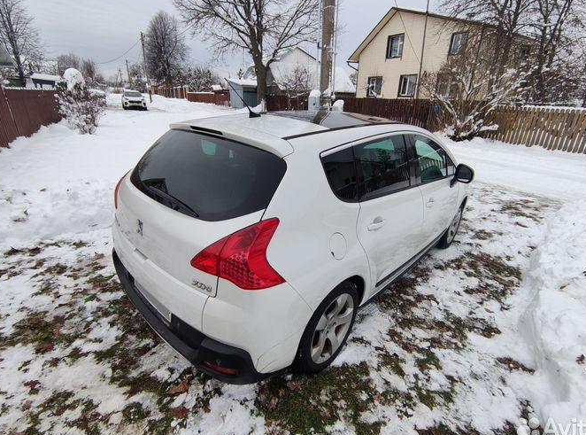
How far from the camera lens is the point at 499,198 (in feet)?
20.9

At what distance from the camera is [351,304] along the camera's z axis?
2323mm

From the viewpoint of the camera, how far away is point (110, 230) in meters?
4.08

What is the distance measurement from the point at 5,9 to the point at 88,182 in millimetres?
53261

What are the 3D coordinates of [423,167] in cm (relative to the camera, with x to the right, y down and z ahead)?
(132, -50, 309)

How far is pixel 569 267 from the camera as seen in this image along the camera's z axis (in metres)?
3.34

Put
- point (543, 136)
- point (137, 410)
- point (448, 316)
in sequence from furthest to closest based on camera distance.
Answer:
point (543, 136)
point (448, 316)
point (137, 410)

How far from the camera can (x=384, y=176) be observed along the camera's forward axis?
252 centimetres

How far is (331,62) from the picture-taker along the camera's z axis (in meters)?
6.51

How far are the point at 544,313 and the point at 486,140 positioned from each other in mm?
11597

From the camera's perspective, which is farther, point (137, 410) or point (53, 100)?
point (53, 100)

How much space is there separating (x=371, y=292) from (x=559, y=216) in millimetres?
4514

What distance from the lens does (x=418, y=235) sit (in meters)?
2.96

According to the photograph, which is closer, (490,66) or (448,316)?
(448,316)

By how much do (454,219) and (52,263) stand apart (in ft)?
16.0

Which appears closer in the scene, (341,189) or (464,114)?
(341,189)

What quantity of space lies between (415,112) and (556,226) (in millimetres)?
11585

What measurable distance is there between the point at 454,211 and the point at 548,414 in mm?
2347

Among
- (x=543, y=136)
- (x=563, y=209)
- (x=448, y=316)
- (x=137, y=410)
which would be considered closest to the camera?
(x=137, y=410)

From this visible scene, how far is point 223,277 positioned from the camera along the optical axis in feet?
5.24

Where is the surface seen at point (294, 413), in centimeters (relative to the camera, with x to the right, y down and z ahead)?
(1, 125, 197)

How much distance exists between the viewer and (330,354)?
230 centimetres

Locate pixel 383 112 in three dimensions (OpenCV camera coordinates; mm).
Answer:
(4923, -5731, 16532)
